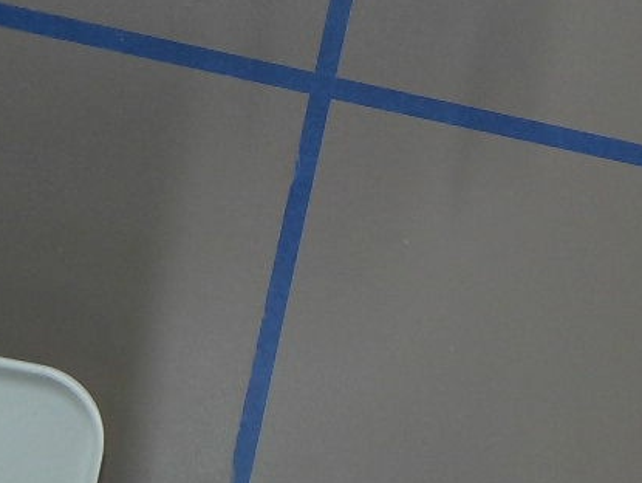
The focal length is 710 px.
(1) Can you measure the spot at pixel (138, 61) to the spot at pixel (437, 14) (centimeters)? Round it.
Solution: 14
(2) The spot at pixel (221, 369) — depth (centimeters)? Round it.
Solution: 34
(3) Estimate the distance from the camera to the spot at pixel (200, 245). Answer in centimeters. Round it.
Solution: 33
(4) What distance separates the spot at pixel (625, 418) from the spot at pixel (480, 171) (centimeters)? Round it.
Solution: 14
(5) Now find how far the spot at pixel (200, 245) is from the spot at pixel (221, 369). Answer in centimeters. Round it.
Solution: 6
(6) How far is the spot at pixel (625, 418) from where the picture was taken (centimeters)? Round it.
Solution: 36
